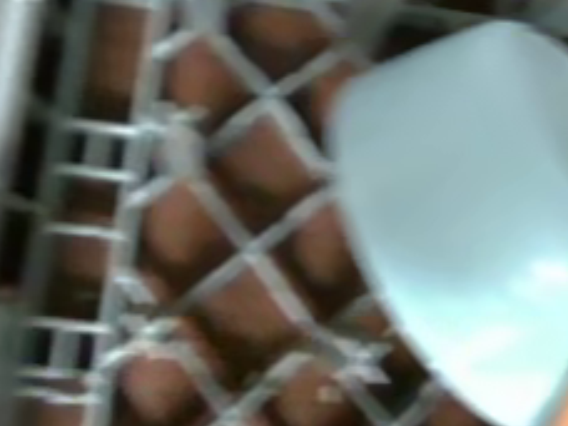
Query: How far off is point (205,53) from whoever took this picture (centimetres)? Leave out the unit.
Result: 28.7
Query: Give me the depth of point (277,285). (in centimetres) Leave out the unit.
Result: 28.0
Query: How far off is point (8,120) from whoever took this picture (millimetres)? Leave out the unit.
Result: 226
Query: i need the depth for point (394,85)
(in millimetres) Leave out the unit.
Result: 210
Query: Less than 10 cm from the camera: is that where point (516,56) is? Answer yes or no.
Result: No.
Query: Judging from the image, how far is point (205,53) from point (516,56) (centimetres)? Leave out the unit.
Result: 12.5
